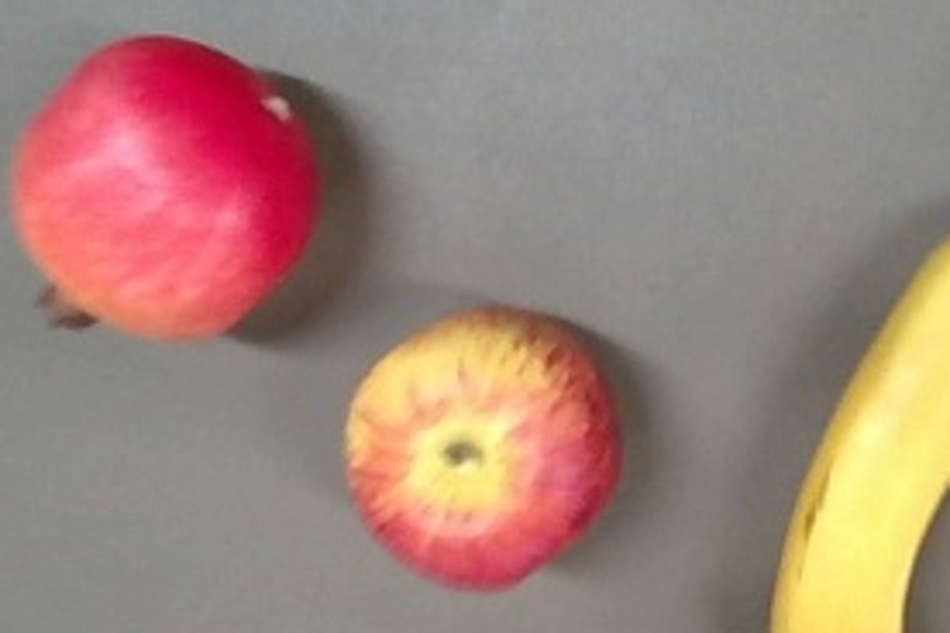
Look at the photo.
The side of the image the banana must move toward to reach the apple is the left.
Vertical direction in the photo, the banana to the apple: up.
